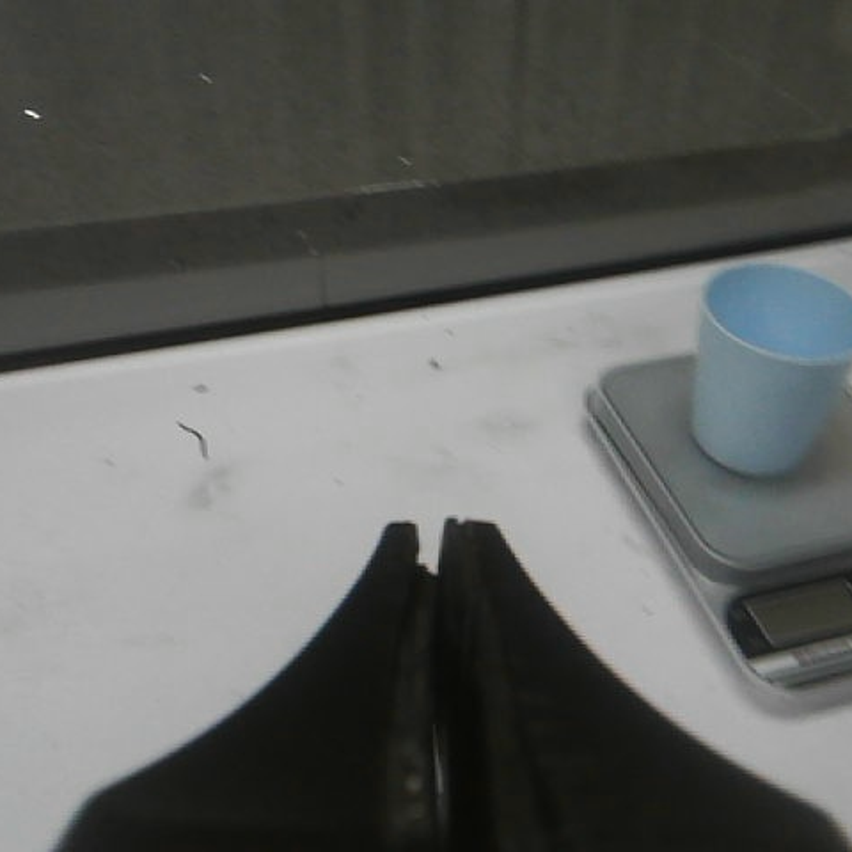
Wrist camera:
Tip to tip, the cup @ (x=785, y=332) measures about 10 centimetres.
